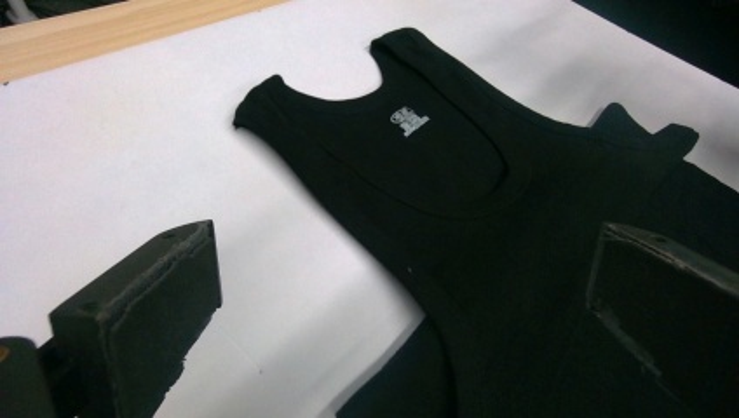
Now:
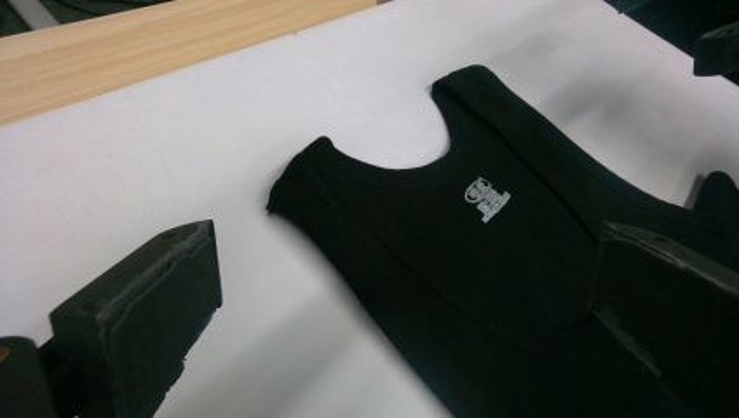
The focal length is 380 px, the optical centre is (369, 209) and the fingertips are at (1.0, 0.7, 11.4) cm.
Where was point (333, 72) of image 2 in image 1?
[289, 35]
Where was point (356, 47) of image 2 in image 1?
[309, 18]
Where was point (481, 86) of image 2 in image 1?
[411, 43]
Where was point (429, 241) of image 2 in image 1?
[359, 147]
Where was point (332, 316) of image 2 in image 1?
[289, 203]
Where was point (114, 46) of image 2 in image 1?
[116, 26]
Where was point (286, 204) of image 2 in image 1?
[249, 121]
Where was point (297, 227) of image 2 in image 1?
[259, 137]
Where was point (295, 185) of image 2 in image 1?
[255, 109]
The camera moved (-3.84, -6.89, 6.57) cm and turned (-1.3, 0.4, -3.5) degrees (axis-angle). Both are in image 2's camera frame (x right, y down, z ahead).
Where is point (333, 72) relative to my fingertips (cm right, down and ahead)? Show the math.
In image 1: (289, 35)
Lens distortion: small
With the camera's turn undone = (289, 35) rotated by (1.3, -0.4, 3.5) degrees = (297, 19)
Parallax in y = 19 - 72 = -53 px
Pixels from centre = 19 - 209 = -190 px
Depth = (focal length * move down - pixels from centre * move ahead) / parallax = (380 * (-6.89) - (-190) * 6.57) / (-53) = (-2618.2 - (-1248.3)) / (-53) = -1369.9 / (-53) = 25.8 cm
Right of the camera = (x - centre x) * depth / focal length = (333 - 369) * 25.8 / 380 = -2.4 cm
Down from the camera = (y - centre y) * depth / focal length = (72 - 209) * 25.8 / 380 = -9.3 cm
Offset = (right, down, depth) - fingertips = (-2.4, -9.3, 25.8) - (1.0, 0.7, 11.4) = (-3.4, -10.0, 14.4) cm
Is that point where the fingertips would close? no
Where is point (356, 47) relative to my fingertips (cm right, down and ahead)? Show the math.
In image 1: (309, 18)
Lens distortion: small
With the camera's turn undone = (309, 18) rotated by (1.3, -0.4, 3.5) degrees = (318, 3)
Parallax in y = 3 - 47 = -44 px
Pixels from centre = 3 - 209 = -206 px
Depth = (focal length * move down - pixels from centre * move ahead) / parallax = (380 * (-6.89) - (-206) * 6.57) / (-44) = (-2618.2 - (-1353.42)) / (-44) = -1264.78 / (-44) = 28.7 cm
Right of the camera = (x - centre x) * depth / focal length = (356 - 369) * 28.7 / 380 = -1.0 cm
Down from the camera = (y - centre y) * depth / focal length = (47 - 209) * 28.7 / 380 = -12.2 cm
Offset = (right, down, depth) - fingertips = (-1.0, -12.2, 28.7) - (1.0, 0.7, 11.4) = (-2.0, -12.9, 17.3) cm
Is that point where the fingertips would close? no
